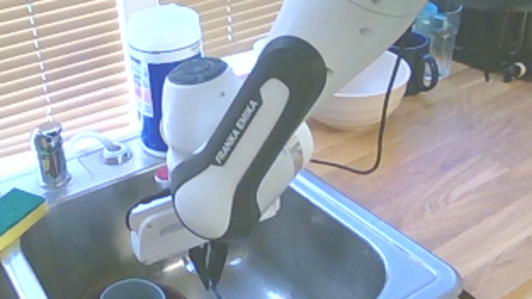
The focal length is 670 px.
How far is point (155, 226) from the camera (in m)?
0.812
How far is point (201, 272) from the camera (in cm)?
89.5
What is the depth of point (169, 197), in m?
0.820
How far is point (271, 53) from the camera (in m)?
0.568
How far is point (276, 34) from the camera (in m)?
0.577
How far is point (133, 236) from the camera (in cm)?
82.2
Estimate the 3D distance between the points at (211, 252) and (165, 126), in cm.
22.2
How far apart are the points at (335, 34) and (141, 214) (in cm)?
38.0
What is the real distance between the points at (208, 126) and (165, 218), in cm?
14.6
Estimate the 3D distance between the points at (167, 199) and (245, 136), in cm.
25.5
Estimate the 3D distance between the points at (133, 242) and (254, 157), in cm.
29.0
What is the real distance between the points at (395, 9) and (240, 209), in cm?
24.1
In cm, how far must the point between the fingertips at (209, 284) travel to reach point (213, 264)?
4.9
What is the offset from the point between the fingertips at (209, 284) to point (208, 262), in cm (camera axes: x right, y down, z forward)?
-0.3, -4.2, -3.7
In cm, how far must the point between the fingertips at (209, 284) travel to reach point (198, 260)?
6.9
